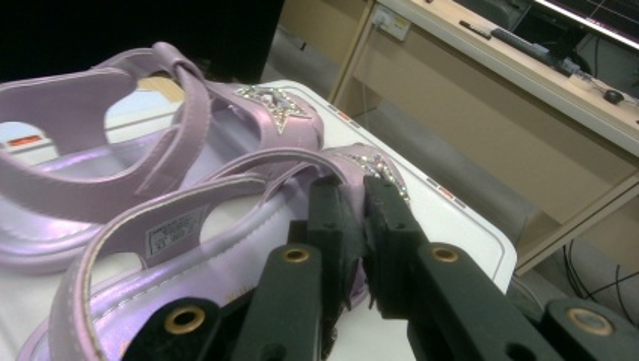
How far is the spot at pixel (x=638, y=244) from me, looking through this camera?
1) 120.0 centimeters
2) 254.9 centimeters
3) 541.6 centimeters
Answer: 1
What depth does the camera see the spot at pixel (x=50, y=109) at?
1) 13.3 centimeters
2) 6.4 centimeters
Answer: 1
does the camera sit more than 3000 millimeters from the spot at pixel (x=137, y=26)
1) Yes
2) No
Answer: 2
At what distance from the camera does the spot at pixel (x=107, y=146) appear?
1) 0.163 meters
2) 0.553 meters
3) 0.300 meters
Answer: 1
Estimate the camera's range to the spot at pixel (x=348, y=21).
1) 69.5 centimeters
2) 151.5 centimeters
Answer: 2
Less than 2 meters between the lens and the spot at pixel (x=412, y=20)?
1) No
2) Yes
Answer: 2
